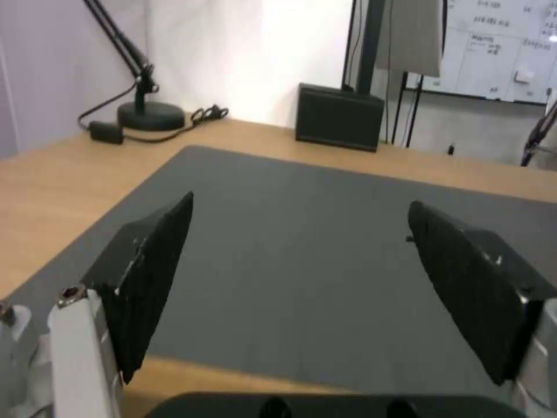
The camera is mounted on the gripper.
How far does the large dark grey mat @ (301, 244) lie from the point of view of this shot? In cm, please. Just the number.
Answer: 32.7
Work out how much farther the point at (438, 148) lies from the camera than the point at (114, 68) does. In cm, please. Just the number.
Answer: 218.9
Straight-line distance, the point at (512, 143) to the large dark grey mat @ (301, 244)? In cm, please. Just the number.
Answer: 355.6
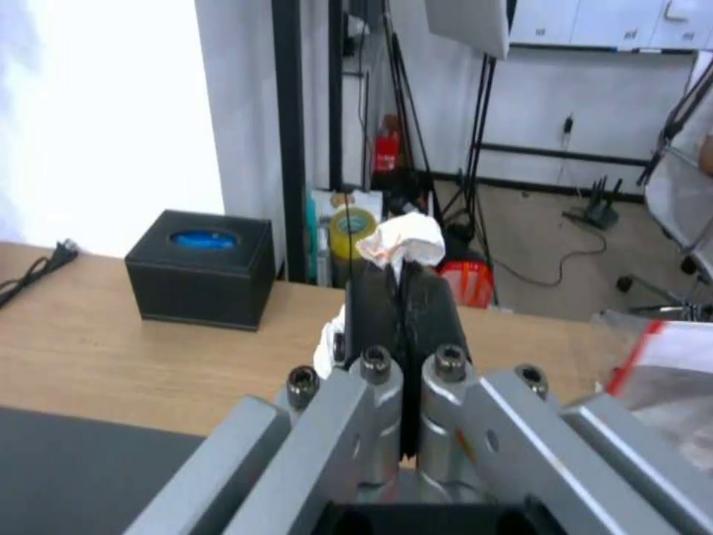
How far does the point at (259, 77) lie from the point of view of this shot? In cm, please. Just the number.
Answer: 73.6
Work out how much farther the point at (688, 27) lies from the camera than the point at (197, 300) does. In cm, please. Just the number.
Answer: 156.4
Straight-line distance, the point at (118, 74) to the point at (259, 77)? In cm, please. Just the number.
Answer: 24.8
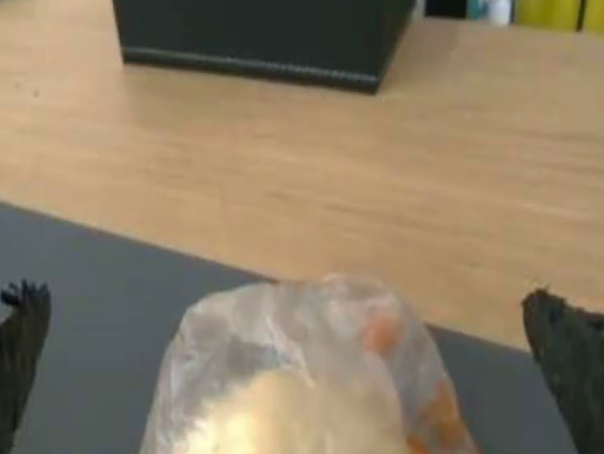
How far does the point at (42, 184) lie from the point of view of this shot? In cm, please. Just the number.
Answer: 34.1
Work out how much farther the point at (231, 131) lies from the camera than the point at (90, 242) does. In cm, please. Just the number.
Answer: 7.6
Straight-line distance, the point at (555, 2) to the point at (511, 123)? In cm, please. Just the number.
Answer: 37.0
